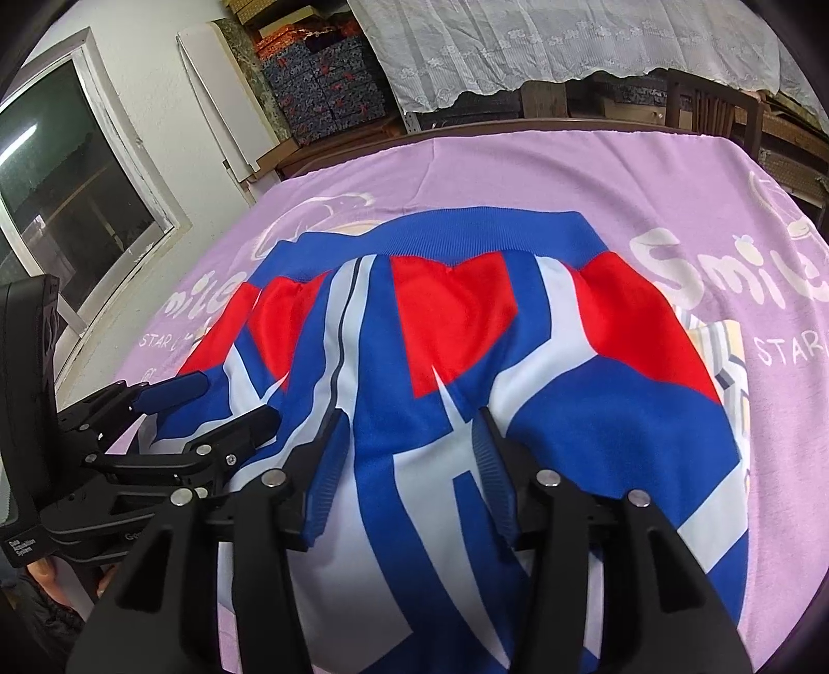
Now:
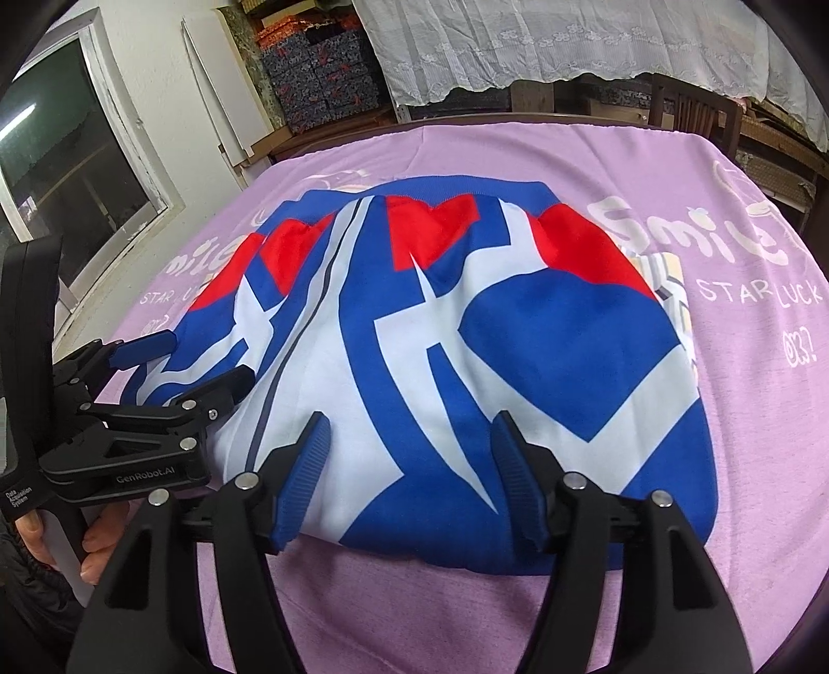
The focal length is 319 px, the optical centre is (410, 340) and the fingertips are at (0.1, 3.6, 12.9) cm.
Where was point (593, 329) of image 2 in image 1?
[653, 456]
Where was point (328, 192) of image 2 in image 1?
[325, 236]
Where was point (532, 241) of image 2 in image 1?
[575, 309]
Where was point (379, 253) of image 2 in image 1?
[389, 348]
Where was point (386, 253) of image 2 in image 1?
[398, 349]
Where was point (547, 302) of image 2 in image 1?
[598, 408]
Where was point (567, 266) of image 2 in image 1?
[621, 353]
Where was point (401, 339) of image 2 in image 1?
[422, 474]
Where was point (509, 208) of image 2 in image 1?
[547, 268]
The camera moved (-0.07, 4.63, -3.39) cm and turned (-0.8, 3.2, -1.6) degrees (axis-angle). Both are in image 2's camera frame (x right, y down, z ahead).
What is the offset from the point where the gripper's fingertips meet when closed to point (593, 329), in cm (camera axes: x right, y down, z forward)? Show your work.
Match in image 1: (653, 456)
Lens distortion: too large to triangulate
Depth ≈ 12.0 cm
Right of the camera ≈ 7.8 cm
Down from the camera ≈ -0.5 cm
Offset = (right, down, depth) - fingertips = (7.8, -0.5, 12.0) - (0.1, 3.6, 12.9) = (7.7, -4.1, -0.9) cm
Between the fingers? no
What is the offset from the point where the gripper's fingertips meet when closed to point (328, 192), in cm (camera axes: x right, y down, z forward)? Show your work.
Match in image 1: (325, 236)
Lens distortion: too large to triangulate
Depth ≈ 25.3 cm
Right of the camera ≈ -7.2 cm
Down from the camera ≈ -13.0 cm
Offset = (right, down, depth) - fingertips = (-7.2, -13.0, 25.3) - (0.1, 3.6, 12.9) = (-7.3, -16.6, 12.4) cm
Between the fingers? no
